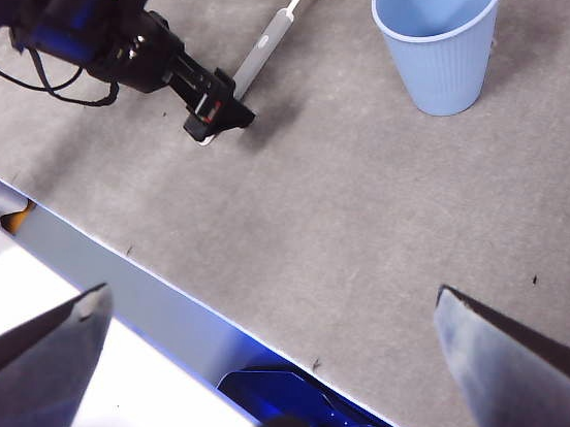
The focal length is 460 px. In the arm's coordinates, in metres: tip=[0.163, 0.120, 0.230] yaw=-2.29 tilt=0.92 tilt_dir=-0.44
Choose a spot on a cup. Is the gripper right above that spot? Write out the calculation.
Cup: pixel (439, 38)
Where the gripper would land: (383, 392)
Gap right in the picture: about 0.069 m
Gap up in the picture: about 0.189 m
Picture right, in the arm's axes = (cos(yaw), sin(yaw)) = (cos(-2.29), sin(-2.29)) = (-0.659, -0.752)
Picture up, in the arm's axes = (-sin(yaw), cos(yaw)) = (0.752, -0.659)
Move = gap right * picture right + gap up * picture up = 0.069 * (-0.659, -0.752) + 0.189 * (0.752, -0.659) = (0.097, -0.176) m
New position = tip + move = (0.163, 0.120) + (0.097, -0.176) = (0.260, -0.056) m
Length of the move = sqrt(0.097^2 + (-0.176)^2) = 0.201 m
Lined up (within 0.02 m)? 0.201 >= 0.02, so no
